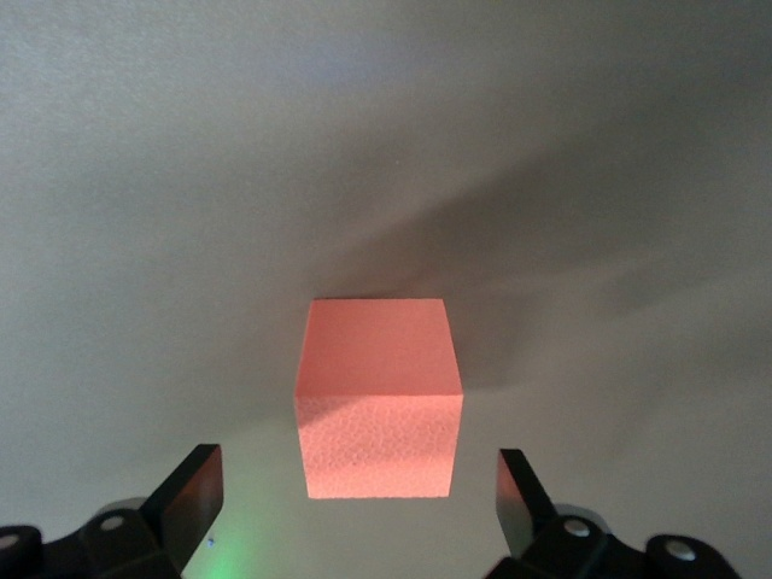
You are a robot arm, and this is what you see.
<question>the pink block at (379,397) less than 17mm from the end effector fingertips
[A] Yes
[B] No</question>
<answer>[B] No</answer>
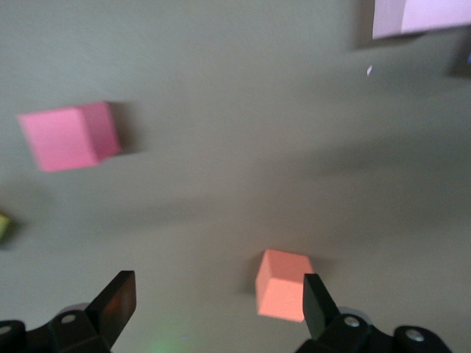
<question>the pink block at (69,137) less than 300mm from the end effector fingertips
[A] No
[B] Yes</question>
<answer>[B] Yes</answer>
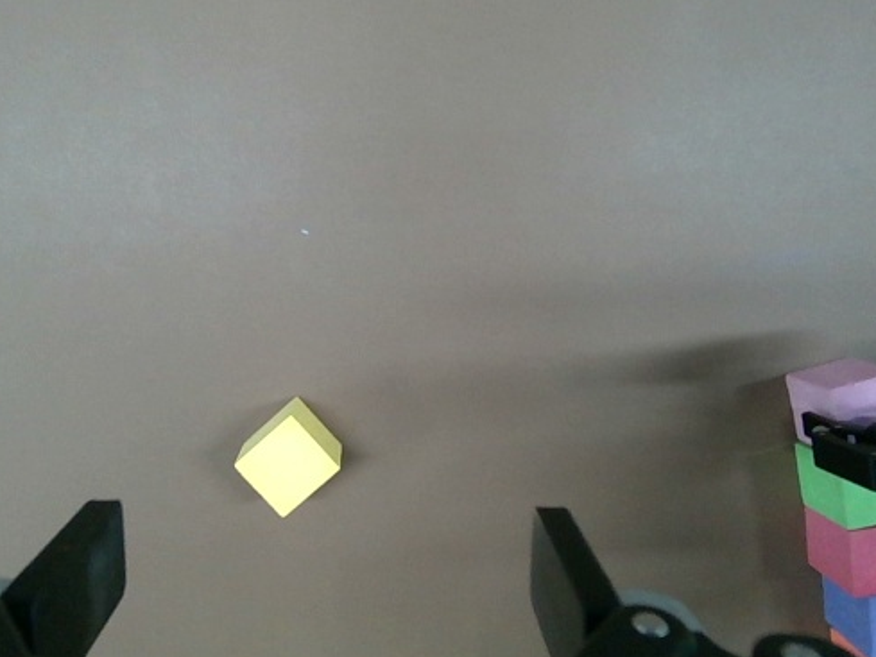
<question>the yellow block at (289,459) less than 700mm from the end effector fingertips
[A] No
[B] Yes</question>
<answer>[B] Yes</answer>
